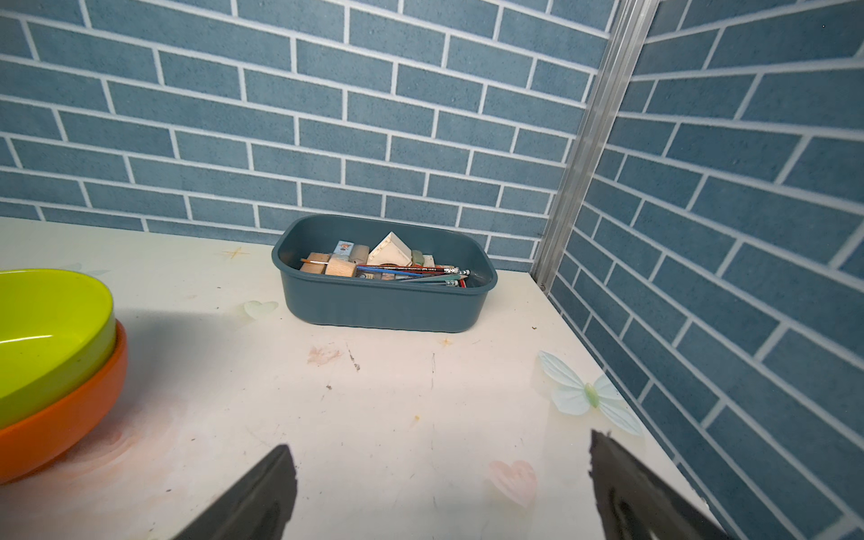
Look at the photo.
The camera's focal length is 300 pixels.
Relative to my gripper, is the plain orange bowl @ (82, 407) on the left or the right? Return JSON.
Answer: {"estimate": "left"}
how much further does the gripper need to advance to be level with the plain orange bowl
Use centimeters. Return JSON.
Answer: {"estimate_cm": 5.8}
